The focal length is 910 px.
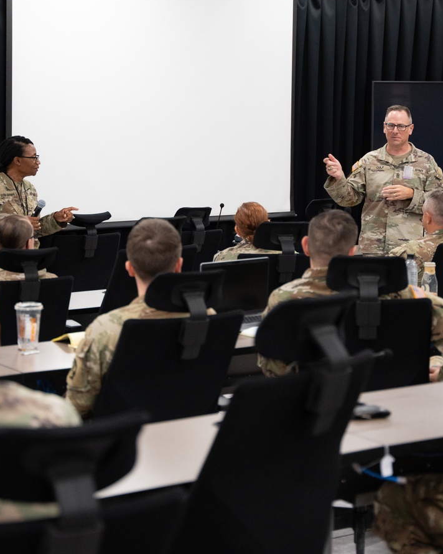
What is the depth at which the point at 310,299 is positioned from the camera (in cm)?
177

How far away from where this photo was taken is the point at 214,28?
27.7ft

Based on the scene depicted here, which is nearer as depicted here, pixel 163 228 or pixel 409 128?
pixel 163 228

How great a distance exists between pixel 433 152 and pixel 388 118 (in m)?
2.91

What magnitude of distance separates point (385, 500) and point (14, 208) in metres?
4.05

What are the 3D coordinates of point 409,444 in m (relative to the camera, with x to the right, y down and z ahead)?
(0.41, 0.37, 2.00)

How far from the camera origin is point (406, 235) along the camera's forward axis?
257 inches

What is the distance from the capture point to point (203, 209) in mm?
7227

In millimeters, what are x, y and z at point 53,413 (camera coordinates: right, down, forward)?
(-257, 208, 1400)

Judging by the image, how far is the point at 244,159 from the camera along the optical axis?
875 centimetres

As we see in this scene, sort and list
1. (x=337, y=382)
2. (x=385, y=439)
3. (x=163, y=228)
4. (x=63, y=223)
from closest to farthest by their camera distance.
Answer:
(x=337, y=382), (x=385, y=439), (x=163, y=228), (x=63, y=223)

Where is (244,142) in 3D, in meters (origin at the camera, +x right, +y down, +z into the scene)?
(0.22, -1.29, 8.72)

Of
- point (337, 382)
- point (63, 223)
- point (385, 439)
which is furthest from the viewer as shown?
point (63, 223)

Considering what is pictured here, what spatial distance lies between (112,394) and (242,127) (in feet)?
20.7

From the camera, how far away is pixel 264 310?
366 centimetres

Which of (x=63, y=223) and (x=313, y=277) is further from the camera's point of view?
(x=63, y=223)

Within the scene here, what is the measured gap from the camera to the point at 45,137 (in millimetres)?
7833

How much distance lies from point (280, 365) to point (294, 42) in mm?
6459

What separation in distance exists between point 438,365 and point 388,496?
1132mm

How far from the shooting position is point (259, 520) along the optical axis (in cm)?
163

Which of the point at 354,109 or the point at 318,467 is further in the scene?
the point at 354,109

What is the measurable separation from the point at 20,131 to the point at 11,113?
0.17 m

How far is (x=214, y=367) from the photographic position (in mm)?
2849
